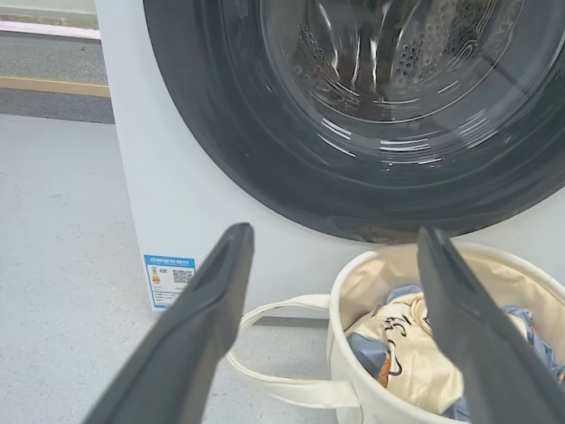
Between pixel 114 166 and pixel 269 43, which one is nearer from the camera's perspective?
pixel 269 43

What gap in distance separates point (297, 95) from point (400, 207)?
0.566ft

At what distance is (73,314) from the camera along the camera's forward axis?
704 millimetres

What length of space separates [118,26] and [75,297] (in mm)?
489

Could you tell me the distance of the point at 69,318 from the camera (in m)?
0.699

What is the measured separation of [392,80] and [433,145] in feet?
0.296

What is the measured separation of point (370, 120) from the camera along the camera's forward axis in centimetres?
47.5

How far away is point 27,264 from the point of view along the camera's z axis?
792mm

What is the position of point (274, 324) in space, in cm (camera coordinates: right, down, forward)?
(-1.1, 17.8, 67.1)

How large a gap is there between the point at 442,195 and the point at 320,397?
9.82 inches

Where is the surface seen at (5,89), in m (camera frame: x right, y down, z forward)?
(-0.787, -0.353, 1.271)

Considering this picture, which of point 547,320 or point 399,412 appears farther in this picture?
point 547,320

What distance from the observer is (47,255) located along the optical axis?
81.3cm

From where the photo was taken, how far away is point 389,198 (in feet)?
1.519

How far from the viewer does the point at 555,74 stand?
0.370 metres

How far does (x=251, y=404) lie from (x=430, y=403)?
0.883ft

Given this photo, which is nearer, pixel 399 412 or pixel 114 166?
pixel 399 412

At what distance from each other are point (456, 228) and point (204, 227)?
12.39 inches

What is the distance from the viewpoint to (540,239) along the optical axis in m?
0.529

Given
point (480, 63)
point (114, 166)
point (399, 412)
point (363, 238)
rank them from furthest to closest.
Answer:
point (114, 166) > point (363, 238) > point (480, 63) > point (399, 412)

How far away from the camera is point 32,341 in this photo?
665 mm

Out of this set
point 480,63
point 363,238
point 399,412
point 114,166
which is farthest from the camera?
point 114,166

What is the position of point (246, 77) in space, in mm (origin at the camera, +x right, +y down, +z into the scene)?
(-36, -134, 414)
